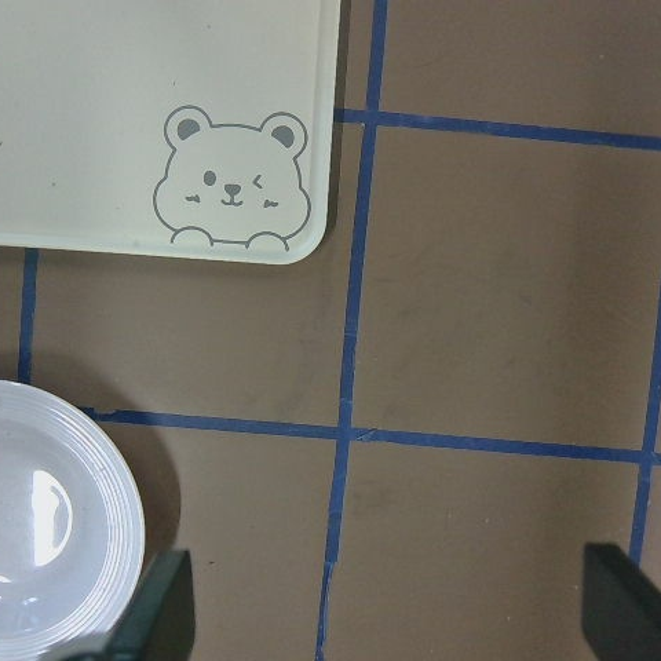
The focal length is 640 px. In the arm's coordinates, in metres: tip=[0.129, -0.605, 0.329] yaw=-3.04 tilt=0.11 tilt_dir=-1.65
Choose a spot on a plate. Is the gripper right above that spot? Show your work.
Plate: pixel (19, 515)
Spot straight below the gripper: (345, 404)
Gap right in the picture ~ -0.249 m
Gap up in the picture ~ -0.080 m
Picture right, in the arm's axes = (cos(yaw), sin(yaw)) = (cos(-3.04), sin(-3.04)) = (-0.995, -0.101)
Picture up, in the arm's axes = (-sin(yaw), cos(yaw)) = (0.101, -0.995)
Move = gap right * picture right + gap up * picture up = -0.249 * (-0.995, -0.101) + (-0.080) * (0.101, -0.995) = (0.240, 0.105) m
New position = tip + move = (0.129, -0.605) + (0.240, 0.105) = (0.369, -0.500) m
Length of the move = sqrt(0.240**2 + 0.105**2) = 0.262 m
Lined up (within 0.02 m)? 0.262 >= 0.02, so no
